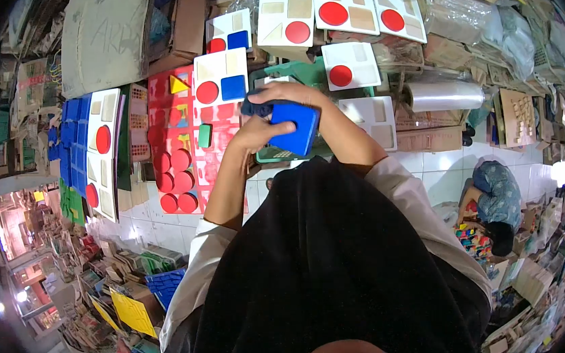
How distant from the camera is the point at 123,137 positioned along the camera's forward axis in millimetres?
528

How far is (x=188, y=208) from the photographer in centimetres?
81.1

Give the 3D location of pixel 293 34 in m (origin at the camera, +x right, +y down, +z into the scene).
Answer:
(0.033, -0.486, 0.592)

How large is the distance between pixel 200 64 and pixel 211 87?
111mm

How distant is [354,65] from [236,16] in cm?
52.0

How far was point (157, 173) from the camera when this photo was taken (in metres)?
0.765

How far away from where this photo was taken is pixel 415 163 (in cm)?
122.2

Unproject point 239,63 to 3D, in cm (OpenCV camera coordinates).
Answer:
(-15.7, -40.0, 65.3)

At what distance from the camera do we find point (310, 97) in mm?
349

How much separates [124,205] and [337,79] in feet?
6.383

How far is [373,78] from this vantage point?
2.212ft

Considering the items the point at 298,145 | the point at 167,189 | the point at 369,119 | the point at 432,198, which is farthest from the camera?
the point at 432,198

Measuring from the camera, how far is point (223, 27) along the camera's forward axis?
2.211ft

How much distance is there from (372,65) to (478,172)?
1174 mm

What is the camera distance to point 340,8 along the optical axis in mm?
454

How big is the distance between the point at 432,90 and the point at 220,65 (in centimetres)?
90.9

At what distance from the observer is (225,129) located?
730mm

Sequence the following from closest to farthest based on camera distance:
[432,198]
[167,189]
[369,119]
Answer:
1. [369,119]
2. [167,189]
3. [432,198]

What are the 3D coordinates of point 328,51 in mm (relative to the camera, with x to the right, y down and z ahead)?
(183, -496, 706)

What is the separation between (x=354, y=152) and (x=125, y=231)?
286.9 cm

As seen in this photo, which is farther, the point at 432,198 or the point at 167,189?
the point at 432,198

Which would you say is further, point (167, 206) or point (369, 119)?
point (167, 206)

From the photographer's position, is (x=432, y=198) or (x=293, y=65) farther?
(x=432, y=198)
